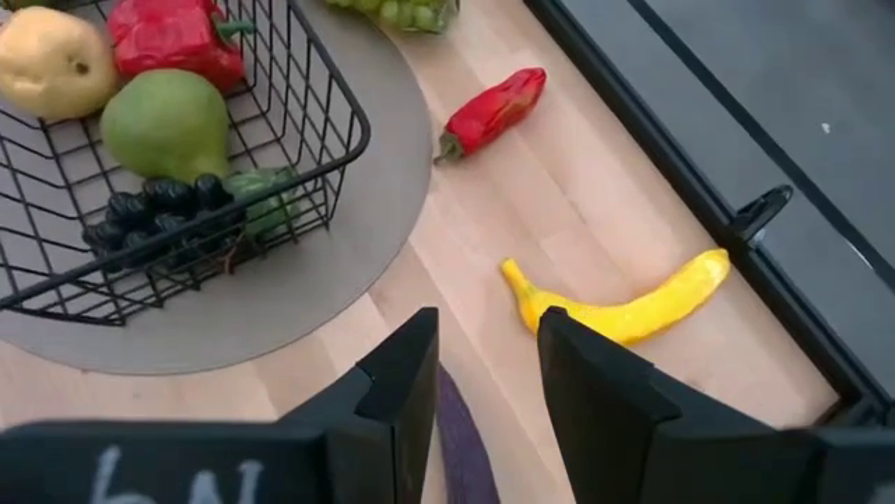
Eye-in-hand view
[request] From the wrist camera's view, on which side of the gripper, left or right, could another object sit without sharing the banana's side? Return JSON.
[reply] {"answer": "left"}
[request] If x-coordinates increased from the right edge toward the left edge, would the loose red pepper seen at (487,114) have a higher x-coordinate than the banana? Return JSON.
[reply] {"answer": "yes"}
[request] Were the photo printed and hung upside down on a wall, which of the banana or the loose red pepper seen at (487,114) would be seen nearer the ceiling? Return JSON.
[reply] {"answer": "the banana"}
